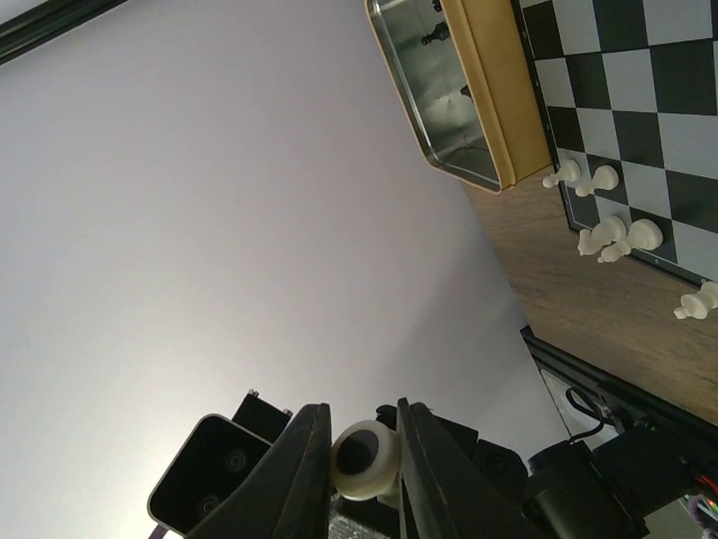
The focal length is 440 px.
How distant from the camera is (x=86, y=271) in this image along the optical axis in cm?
65.8

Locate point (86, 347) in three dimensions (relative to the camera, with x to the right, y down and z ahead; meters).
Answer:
(-0.414, 0.120, 0.665)

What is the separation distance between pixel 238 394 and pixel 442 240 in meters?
0.40

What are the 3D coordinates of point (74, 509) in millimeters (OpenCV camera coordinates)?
(-445, 378, 683)

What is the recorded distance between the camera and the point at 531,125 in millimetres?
322

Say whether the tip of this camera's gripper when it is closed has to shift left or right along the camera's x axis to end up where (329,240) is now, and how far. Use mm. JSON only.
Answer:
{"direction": "left", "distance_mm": 44}

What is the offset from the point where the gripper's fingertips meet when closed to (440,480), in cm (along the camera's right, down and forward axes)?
(1.0, -0.5, -3.4)

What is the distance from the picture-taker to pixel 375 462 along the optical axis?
0.09 meters

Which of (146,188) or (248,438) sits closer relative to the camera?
(248,438)

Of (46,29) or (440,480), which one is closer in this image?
(440,480)

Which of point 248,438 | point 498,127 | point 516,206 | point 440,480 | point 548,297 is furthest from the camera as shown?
point 548,297

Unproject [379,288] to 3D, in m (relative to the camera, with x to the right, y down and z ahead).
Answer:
(0.035, 0.029, 0.679)

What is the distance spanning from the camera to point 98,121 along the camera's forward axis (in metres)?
0.64

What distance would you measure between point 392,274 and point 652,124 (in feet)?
1.55

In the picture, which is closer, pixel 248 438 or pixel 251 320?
pixel 248 438

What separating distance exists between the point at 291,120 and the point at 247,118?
0.214 feet

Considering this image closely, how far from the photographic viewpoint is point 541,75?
29.3cm

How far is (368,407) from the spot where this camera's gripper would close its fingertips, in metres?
0.62

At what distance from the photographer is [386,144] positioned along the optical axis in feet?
2.18

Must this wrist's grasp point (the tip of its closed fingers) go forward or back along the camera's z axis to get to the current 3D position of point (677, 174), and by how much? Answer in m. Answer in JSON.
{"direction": "forward", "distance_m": 0.131}

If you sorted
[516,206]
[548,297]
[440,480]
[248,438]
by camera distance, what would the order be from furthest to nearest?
[548,297] > [516,206] > [248,438] > [440,480]

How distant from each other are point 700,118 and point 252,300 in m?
0.58

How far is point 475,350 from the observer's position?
0.69 meters

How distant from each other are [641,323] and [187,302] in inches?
22.94

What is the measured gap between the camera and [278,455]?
0.07m

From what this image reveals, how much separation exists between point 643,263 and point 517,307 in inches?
16.27

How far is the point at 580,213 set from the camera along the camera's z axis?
33.2 centimetres
